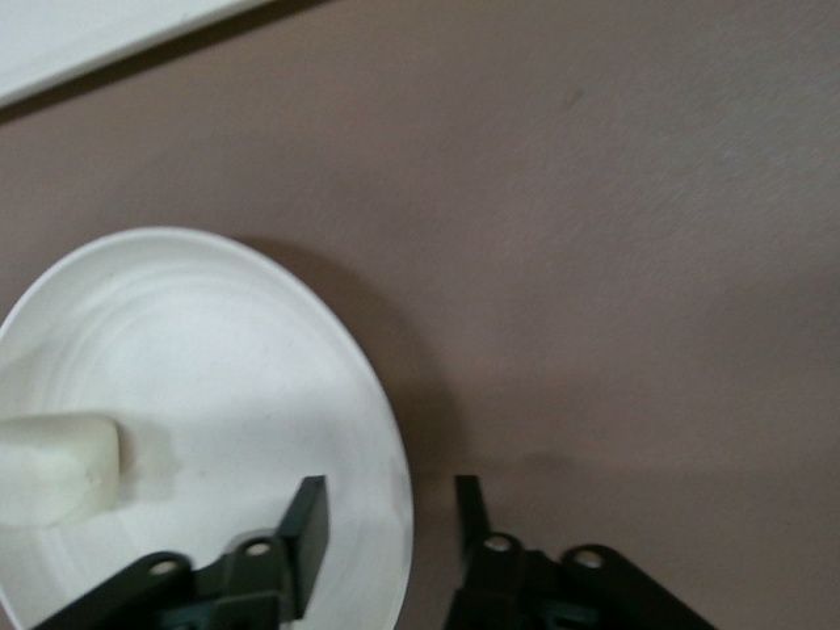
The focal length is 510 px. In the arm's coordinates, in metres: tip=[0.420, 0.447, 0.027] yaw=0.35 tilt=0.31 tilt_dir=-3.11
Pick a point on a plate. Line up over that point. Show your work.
Plate: at (240, 393)
Spot straight below the gripper: (395, 496)
Error right in the picture: about -0.065 m
Error up in the picture: about 0.031 m
Picture right, in the arm's axes = (cos(yaw), sin(yaw)) = (cos(0.35), sin(0.35)) = (0.939, 0.343)
Picture up, in the arm's axes = (-sin(yaw), cos(yaw)) = (-0.343, 0.939)
Move = error right * picture right + error up * picture up = -0.065 * (0.939, 0.343) + 0.031 * (-0.343, 0.939) = (-0.072, 0.007) m
Goal = tip + move = (0.420, 0.447) + (-0.072, 0.007) = (0.348, 0.454) m
Distance to move = sqrt((-0.072)^2 + 0.007^2) = 0.072 m
Lined up before moving (within 0.02 m)? 0.072 >= 0.02, so no
